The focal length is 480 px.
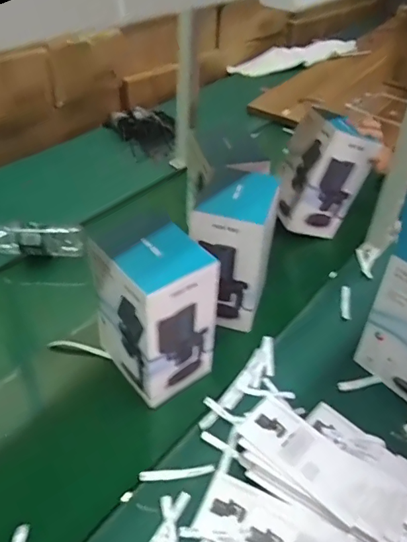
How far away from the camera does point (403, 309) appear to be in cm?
67.2

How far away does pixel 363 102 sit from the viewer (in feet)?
4.95

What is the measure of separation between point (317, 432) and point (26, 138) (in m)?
1.07

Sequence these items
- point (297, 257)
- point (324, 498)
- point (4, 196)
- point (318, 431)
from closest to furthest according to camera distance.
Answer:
point (324, 498) < point (318, 431) < point (297, 257) < point (4, 196)

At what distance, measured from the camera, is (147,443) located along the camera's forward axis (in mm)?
761

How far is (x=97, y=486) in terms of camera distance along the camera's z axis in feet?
2.40

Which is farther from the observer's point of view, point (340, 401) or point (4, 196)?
point (4, 196)

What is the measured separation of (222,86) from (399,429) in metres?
1.51

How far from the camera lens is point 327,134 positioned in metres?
0.92

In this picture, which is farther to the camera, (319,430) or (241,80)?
(241,80)

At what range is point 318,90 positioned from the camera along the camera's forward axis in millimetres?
1647

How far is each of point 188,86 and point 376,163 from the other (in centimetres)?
47.9

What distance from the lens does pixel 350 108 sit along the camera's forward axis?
1557 mm

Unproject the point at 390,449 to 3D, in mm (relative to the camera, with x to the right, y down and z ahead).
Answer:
(265, 252, 684)

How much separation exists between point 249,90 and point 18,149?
2.973 feet

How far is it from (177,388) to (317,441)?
218 millimetres

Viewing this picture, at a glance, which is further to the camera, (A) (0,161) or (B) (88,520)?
(A) (0,161)

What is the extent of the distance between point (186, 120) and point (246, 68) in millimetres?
843

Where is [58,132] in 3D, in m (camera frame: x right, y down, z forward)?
(-0.408, -0.391, 1.337)

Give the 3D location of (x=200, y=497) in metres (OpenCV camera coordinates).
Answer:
(-0.004, 0.287, 0.621)

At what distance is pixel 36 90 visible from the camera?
1.24 meters

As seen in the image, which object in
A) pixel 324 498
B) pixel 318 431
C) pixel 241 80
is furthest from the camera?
pixel 241 80

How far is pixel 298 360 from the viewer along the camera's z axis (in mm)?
1033
